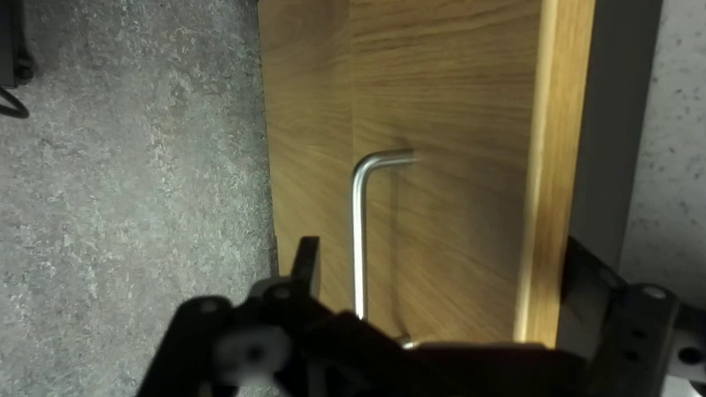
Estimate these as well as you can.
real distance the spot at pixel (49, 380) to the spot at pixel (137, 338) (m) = 0.174
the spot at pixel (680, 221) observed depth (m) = 0.142
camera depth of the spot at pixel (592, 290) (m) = 0.129
